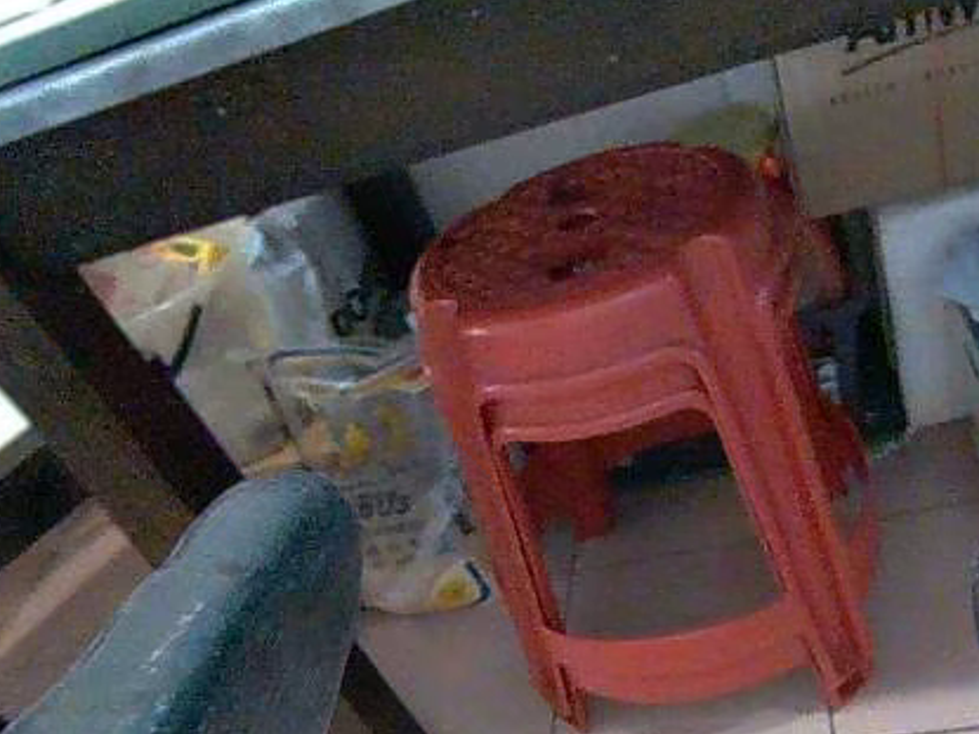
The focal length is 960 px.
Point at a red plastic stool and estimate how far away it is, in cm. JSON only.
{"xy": [607, 303], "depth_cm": 68.3}
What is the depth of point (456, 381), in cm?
75.3
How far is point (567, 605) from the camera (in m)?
1.13
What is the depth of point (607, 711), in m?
1.01
